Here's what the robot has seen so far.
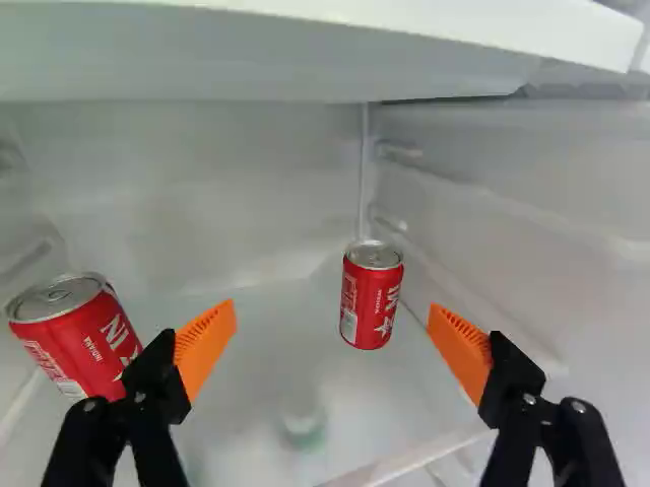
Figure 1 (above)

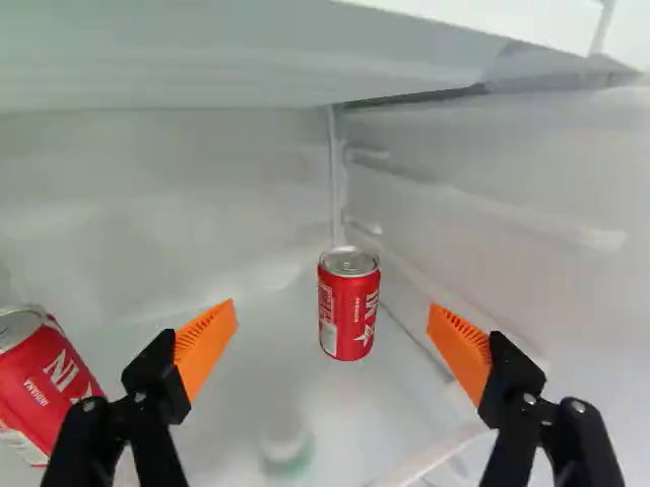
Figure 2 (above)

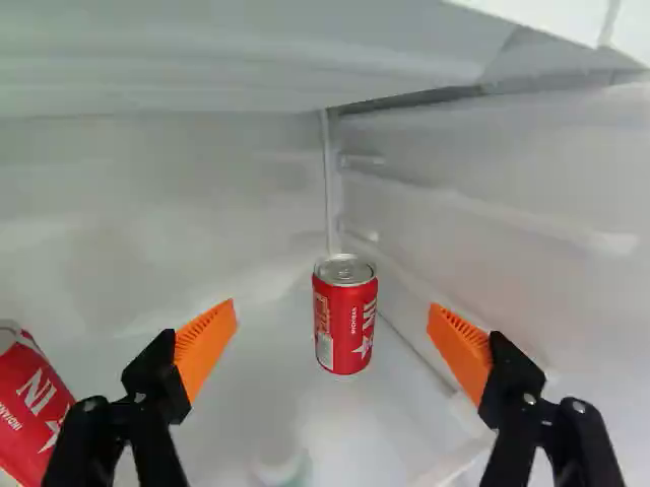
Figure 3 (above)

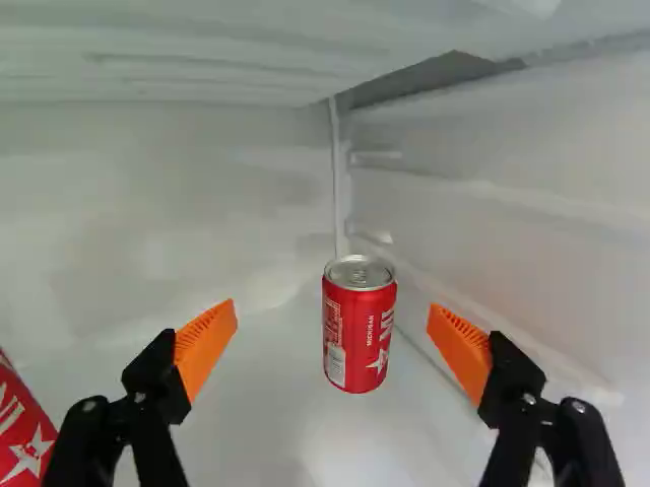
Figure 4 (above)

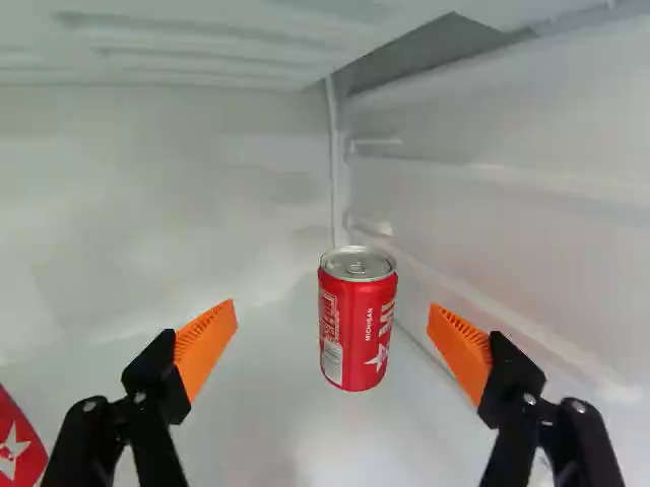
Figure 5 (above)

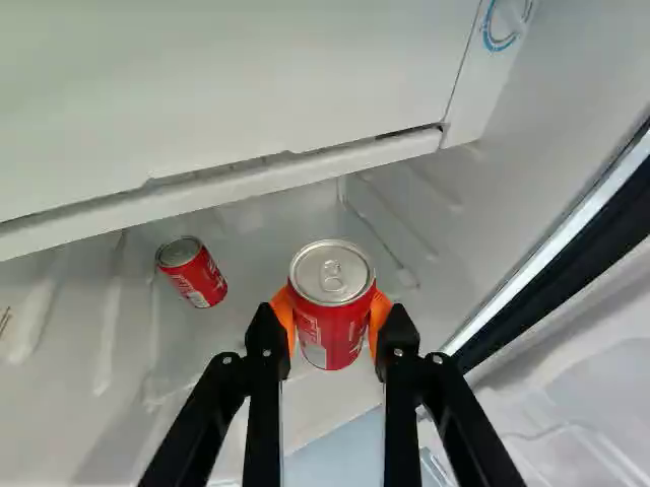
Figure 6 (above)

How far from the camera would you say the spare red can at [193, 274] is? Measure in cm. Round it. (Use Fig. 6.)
31
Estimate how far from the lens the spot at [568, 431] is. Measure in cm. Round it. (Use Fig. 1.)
9
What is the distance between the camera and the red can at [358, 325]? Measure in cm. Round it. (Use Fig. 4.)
17
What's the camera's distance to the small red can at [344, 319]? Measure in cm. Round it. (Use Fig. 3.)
20
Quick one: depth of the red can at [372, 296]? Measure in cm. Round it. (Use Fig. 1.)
22
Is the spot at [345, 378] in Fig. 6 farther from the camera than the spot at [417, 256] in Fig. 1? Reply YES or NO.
YES
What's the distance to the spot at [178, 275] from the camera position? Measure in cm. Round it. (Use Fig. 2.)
31
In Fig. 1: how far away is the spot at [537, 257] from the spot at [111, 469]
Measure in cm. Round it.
25
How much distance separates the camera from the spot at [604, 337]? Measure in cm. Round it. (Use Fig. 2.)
12
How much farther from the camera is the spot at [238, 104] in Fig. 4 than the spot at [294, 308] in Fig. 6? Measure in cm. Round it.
10
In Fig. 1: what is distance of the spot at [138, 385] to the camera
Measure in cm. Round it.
10
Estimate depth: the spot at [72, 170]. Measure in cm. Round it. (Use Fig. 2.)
23
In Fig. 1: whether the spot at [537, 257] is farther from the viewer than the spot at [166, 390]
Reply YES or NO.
YES
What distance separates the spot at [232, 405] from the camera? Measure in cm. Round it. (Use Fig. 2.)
22
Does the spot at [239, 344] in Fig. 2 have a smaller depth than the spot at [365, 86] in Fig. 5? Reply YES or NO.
NO
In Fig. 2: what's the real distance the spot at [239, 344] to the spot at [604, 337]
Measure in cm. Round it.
30
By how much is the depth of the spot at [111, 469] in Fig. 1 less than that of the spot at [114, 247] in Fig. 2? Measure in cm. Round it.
17
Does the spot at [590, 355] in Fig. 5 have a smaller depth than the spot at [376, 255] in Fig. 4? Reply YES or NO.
YES
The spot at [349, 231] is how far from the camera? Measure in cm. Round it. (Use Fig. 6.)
49
